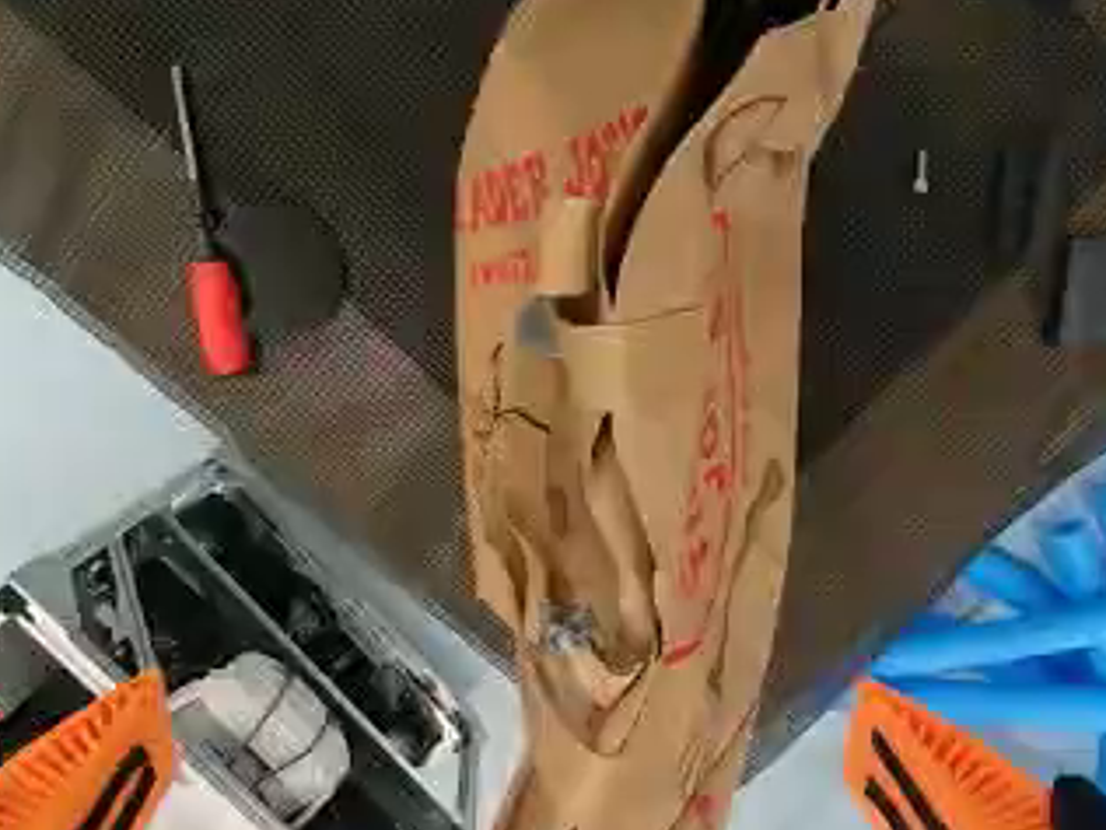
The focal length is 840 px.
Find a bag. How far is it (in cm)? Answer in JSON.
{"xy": [593, 365], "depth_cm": 20.3}
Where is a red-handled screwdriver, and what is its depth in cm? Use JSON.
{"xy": [211, 278], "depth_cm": 47.2}
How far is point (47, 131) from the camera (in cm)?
46.8
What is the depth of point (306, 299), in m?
0.485
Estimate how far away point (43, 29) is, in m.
0.451
